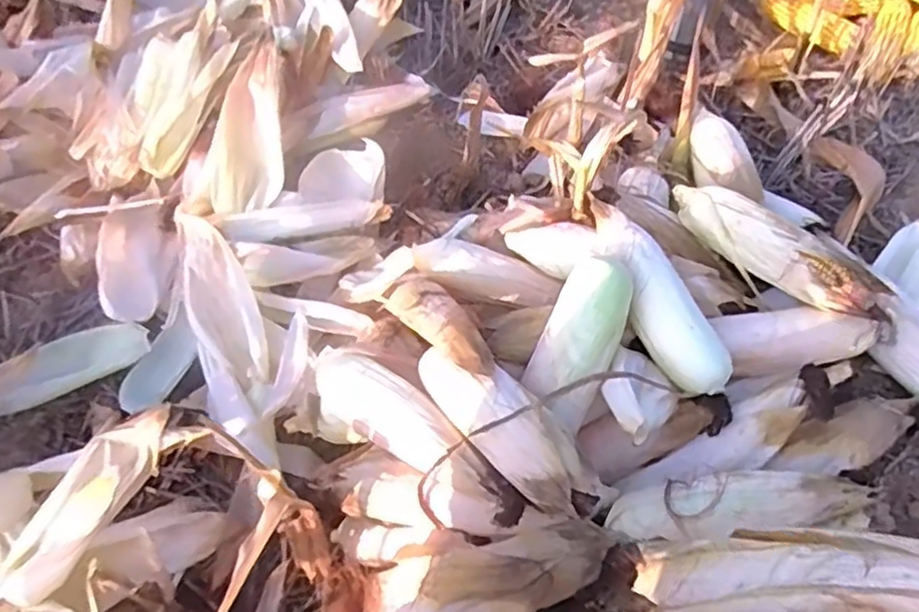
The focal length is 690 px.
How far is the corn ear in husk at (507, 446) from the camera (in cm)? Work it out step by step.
Edge pixels: (431, 348), (593, 510)
Actual span ≈ 19.8 cm
Span in pixels = √((593 − 431)² + (510 − 348)²) = 229 px
Depth = focal length × actual span ÷ span in pixels = 690 × 19.8 ÷ 229 = 59.7 cm
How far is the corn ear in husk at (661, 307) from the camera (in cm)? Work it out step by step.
Edge pixels: (590, 194), (717, 393)
Actual span ≈ 24.2 cm
Span in pixels = √((717 − 590)² + (393 − 194)²) = 236 px
Depth = focal length × actual span ÷ span in pixels = 690 × 24.2 ÷ 236 = 70.8 cm
